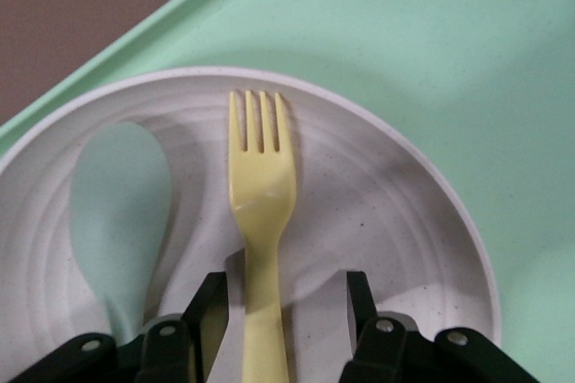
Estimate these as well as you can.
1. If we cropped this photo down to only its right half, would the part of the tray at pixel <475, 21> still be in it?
yes
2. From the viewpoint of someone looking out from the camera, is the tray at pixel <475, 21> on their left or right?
right
